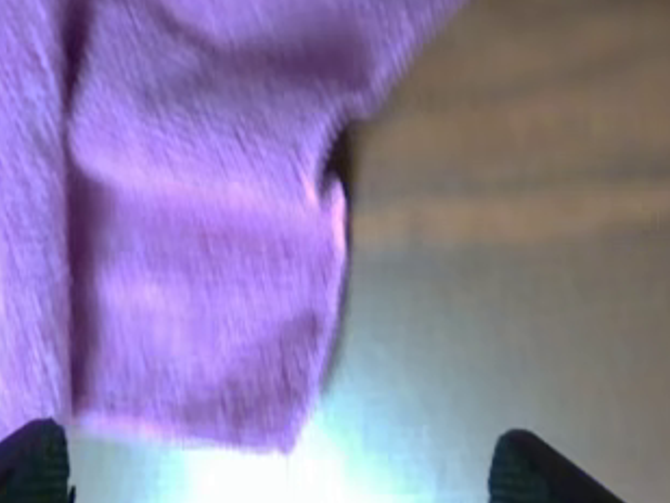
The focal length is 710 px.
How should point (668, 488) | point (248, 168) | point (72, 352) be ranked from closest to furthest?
1. point (248, 168)
2. point (668, 488)
3. point (72, 352)

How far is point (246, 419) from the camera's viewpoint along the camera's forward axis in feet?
0.785

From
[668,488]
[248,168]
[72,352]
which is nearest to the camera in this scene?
[248,168]

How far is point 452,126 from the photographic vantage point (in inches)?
8.46

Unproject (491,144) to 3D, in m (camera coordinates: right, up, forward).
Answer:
(0.046, 0.032, 0.214)

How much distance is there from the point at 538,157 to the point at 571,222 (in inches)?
0.85

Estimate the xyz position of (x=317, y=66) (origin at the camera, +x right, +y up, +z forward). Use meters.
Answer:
(-0.005, 0.055, 0.205)

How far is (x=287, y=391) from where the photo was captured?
0.236 metres

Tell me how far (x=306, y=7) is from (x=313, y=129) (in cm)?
4.0

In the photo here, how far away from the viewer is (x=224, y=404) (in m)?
0.240

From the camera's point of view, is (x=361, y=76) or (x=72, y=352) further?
(x=72, y=352)

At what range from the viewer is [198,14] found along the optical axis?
0.204 metres

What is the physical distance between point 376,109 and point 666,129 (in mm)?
83

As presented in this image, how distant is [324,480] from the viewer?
242mm

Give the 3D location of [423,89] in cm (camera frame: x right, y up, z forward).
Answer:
(2.7, 4.9, 21.4)

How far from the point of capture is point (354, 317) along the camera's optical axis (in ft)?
0.755

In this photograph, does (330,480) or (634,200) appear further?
(330,480)

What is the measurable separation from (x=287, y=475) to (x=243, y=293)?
0.215 feet

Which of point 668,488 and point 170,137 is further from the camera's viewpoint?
point 668,488

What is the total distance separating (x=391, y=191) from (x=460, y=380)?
6.4 cm

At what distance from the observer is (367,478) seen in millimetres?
239

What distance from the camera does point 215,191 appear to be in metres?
0.213

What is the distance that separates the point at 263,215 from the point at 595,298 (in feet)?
0.340
